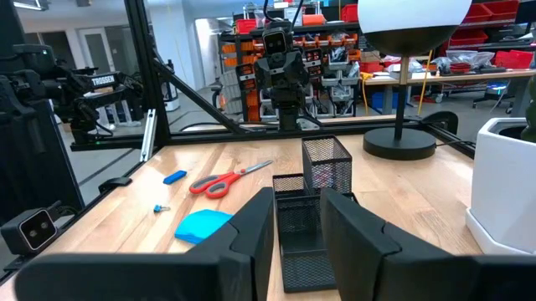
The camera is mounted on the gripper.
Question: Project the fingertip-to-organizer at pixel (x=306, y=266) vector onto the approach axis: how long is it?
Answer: Roughly 14.5 centimetres.

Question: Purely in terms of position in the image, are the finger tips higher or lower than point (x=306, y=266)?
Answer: In the image, the finger tips appear higher than point (x=306, y=266).

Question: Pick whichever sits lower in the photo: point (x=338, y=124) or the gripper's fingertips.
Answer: In the photo, the gripper's fingertips appear lower than point (x=338, y=124).

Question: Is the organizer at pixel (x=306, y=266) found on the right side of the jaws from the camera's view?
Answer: yes

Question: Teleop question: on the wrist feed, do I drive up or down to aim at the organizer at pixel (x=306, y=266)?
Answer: Head down to aim at the organizer at pixel (x=306, y=266).

